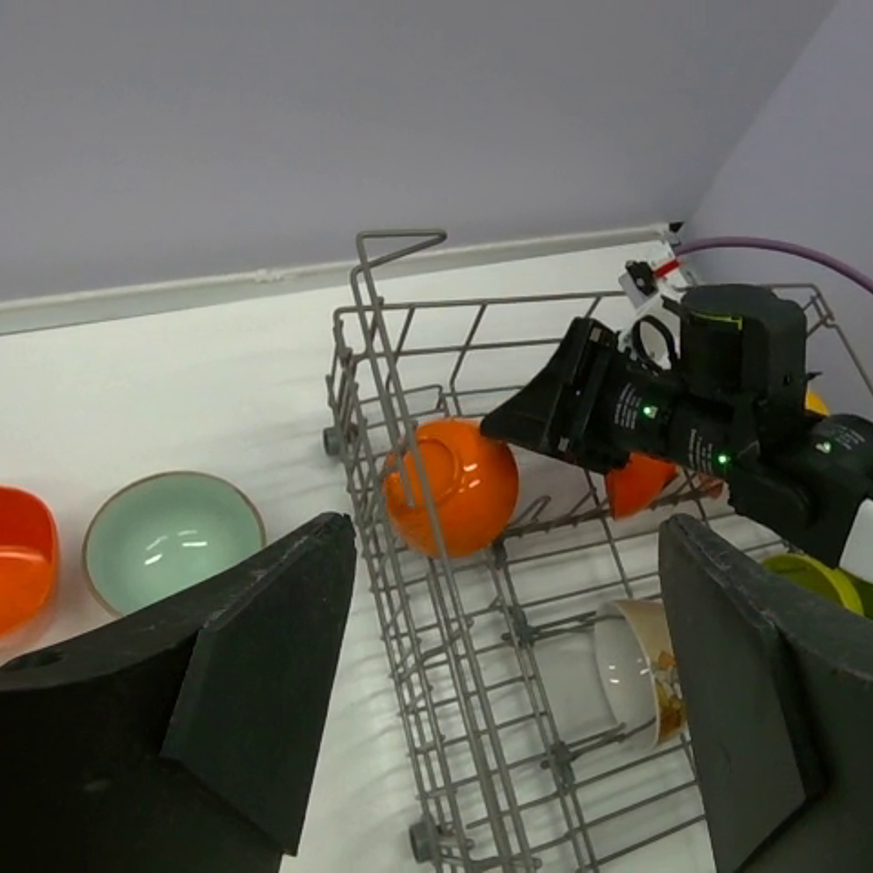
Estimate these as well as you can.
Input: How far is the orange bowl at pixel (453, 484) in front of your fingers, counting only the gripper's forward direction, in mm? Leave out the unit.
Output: 231
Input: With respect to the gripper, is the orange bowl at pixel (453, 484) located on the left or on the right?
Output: left
